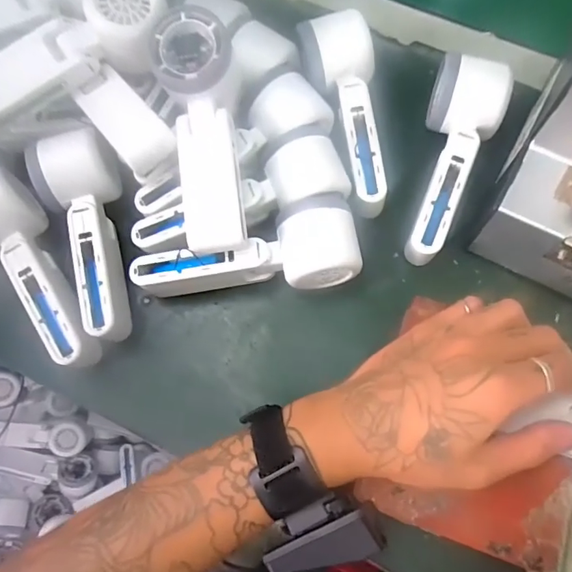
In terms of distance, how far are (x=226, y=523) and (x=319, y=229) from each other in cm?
20.4

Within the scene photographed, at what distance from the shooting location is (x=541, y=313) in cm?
35.8

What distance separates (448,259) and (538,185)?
0.091 meters

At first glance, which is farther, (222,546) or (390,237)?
(390,237)

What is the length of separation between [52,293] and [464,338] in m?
0.283

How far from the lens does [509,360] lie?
26.1 cm

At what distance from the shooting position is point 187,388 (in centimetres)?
36.7

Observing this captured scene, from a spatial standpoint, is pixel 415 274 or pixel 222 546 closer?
pixel 222 546

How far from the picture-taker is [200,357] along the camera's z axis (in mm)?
369

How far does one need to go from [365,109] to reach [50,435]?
0.666m

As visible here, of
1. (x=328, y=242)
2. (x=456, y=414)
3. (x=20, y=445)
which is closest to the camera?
(x=456, y=414)

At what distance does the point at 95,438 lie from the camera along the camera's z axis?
78.5 cm

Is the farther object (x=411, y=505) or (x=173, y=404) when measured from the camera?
(x=173, y=404)

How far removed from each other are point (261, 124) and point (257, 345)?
0.171 meters

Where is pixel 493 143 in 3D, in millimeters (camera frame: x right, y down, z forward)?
(167, -114, 383)

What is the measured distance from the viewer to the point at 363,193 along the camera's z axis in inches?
14.27

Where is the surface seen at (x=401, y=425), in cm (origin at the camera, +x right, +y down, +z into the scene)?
(6.4, 7.7, 25.9)

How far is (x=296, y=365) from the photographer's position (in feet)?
1.190

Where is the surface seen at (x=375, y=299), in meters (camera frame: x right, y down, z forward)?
(0.071, 0.011, 0.377)

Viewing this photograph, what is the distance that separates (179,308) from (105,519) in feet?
0.528

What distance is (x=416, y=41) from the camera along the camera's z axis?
433 millimetres

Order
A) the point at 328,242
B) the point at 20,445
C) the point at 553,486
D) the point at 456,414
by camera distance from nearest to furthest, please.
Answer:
1. the point at 456,414
2. the point at 553,486
3. the point at 328,242
4. the point at 20,445

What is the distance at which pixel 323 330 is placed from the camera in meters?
0.371
